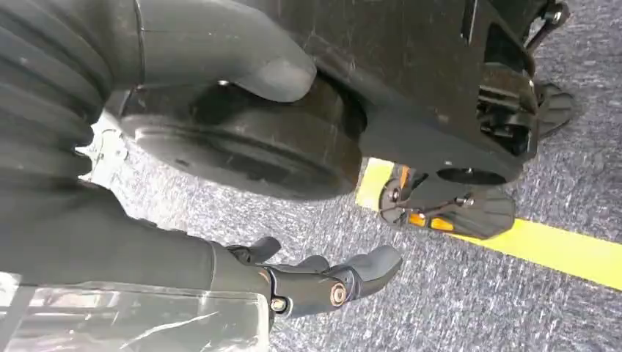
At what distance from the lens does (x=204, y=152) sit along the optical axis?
0.156 meters

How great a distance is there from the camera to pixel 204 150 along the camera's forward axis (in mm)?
154

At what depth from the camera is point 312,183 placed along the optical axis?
0.599ft

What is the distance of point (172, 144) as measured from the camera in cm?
15.7

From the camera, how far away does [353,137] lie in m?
0.191

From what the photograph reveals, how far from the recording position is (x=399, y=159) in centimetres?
31.8

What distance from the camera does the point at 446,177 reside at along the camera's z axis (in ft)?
1.265
